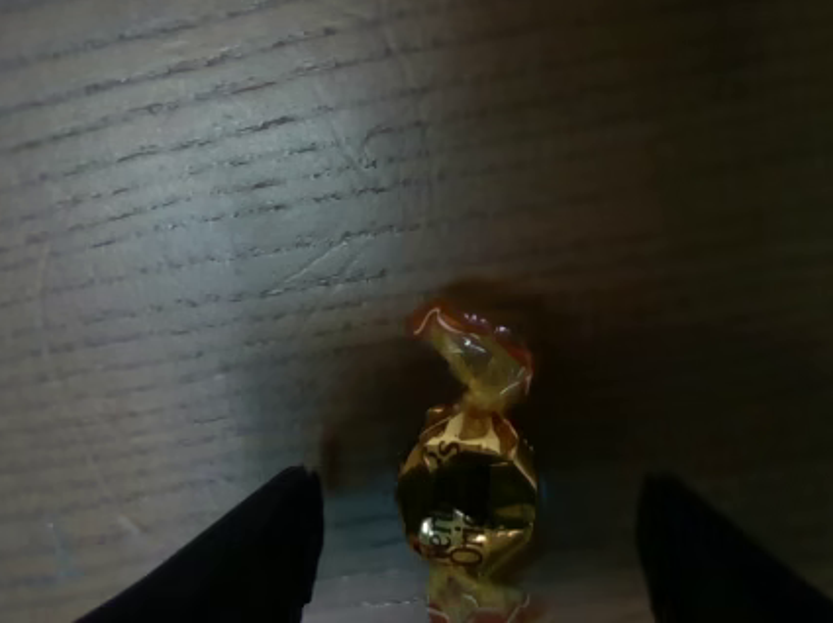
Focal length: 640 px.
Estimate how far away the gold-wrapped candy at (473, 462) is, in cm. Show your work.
True size ≈ 1.8 cm
Opposite edges: (404, 462), (532, 462)
Size in pixels = 532 - 404 = 128 px
Distance from the camera = focal length · true size / size in pixels = 640 · 1.8 / 128 = 9.0 cm
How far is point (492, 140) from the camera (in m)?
0.093
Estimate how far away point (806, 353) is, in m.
0.103
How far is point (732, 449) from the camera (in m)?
0.107
